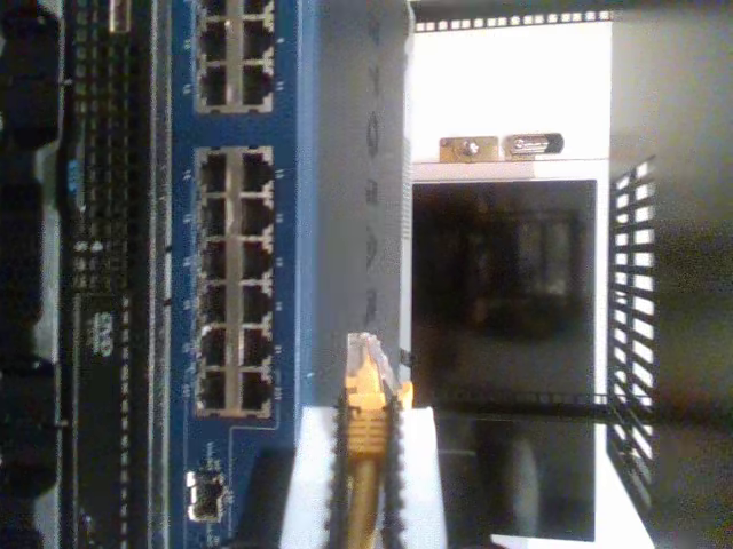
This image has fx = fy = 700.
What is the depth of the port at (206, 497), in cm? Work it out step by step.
Actual size ≈ 1.7 cm
Edge pixels: (206, 471), (206, 522)
Apparent size = 522 - 471 = 51 px
Depth = focal length × actual size / apparent size = 700 × 1.7 / 51 = 23.3 cm
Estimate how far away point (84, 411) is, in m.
0.226
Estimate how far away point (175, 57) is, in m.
0.230
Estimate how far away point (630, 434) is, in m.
0.496
